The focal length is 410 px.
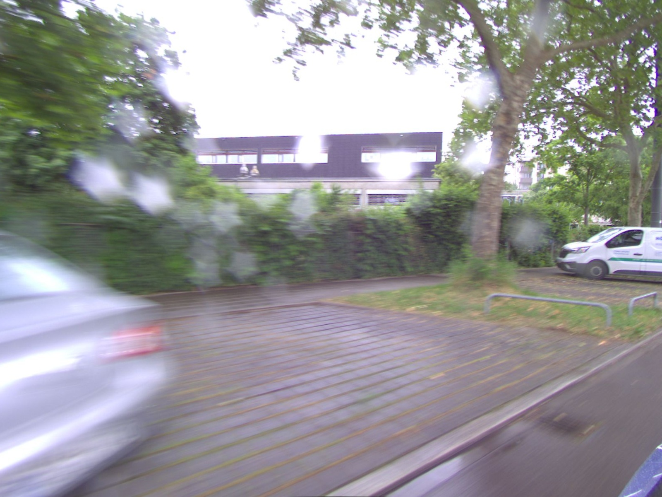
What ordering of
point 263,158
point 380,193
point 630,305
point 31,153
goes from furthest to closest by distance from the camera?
point 263,158
point 380,193
point 31,153
point 630,305

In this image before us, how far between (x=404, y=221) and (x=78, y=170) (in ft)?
43.0

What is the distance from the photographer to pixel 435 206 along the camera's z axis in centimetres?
1356

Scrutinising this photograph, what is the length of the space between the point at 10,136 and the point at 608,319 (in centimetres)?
2055

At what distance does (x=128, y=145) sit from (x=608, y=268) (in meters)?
19.2

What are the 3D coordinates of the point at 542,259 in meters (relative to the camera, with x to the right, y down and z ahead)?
(9.63, 0.49, 18.46)

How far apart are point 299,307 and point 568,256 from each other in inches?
467

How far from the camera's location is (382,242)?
1207cm

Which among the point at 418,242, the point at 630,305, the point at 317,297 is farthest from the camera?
the point at 418,242

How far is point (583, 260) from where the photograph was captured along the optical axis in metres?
14.4

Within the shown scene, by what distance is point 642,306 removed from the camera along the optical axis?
8.54 metres

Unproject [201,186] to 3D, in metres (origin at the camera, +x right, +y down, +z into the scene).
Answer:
(-4.87, -2.23, 15.53)

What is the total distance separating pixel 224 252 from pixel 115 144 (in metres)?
11.6

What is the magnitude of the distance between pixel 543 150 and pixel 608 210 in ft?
41.5

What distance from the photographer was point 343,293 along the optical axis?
28.3 feet

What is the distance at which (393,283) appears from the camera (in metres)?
10.4

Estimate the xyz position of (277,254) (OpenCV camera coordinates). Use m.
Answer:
(-1.27, 0.13, 9.84)

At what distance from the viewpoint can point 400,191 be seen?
78.3 feet

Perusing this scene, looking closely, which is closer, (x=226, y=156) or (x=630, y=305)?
(x=630, y=305)

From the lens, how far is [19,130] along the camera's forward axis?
16.8 meters

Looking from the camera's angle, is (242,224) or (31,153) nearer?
(242,224)

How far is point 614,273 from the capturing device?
15779mm

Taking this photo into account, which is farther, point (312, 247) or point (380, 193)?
point (380, 193)
